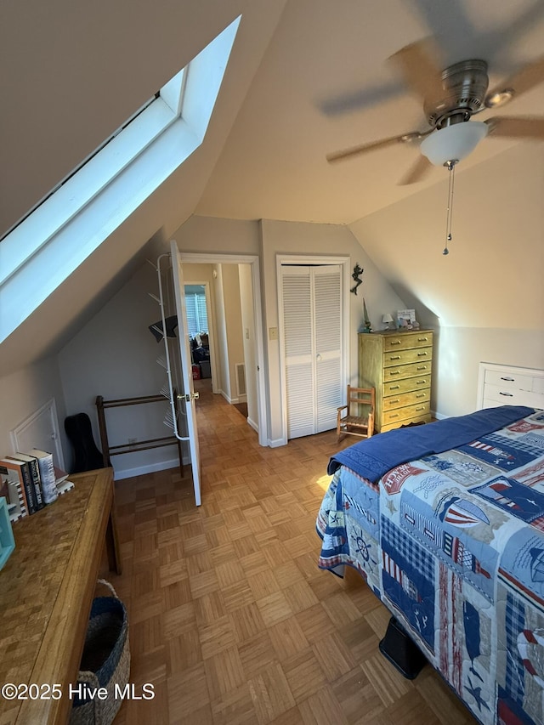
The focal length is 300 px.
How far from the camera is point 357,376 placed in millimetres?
3617

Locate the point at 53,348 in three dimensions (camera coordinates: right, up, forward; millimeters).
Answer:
(-1488, 99, 2031)

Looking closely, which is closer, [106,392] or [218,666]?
[218,666]

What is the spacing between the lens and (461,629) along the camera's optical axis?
0.95 meters

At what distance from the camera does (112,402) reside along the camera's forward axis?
2.55 metres

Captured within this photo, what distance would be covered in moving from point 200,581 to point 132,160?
216 centimetres

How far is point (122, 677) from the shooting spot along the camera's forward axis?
1.14 meters

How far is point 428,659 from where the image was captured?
3.58ft

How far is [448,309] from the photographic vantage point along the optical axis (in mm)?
3291

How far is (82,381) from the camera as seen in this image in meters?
2.51

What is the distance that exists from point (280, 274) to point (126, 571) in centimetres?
266

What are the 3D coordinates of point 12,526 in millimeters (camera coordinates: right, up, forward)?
(-1019, -644, 1168)

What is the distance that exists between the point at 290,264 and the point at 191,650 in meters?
2.95

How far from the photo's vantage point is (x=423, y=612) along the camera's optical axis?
3.54 feet

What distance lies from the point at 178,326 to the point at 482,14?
1971 mm

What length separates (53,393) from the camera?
7.04 feet

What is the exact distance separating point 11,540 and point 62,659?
0.53 meters

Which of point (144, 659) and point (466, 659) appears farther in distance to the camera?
point (144, 659)

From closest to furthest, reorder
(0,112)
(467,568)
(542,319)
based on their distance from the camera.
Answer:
(0,112) < (467,568) < (542,319)

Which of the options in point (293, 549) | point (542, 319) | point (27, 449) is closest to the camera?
point (27, 449)

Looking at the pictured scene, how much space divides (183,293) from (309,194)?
1261 mm

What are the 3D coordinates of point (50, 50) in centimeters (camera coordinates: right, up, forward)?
(-34, 47, 45)
